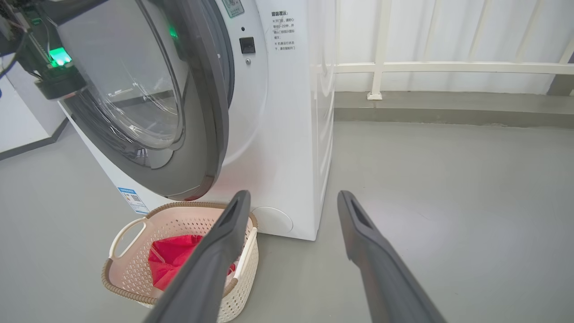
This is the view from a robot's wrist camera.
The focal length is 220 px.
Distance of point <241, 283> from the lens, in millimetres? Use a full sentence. Along the camera's viewing axis, point <241, 283> is 418 mm out.
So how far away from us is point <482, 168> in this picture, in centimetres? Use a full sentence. Point <482, 168> has a depth from the camera of 75.8 cm.
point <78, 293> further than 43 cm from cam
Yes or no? yes
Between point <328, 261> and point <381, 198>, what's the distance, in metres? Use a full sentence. The estimated distance from point <381, 198> to point <328, 261> is 0.289 m.
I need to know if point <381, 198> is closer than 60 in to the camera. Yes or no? yes
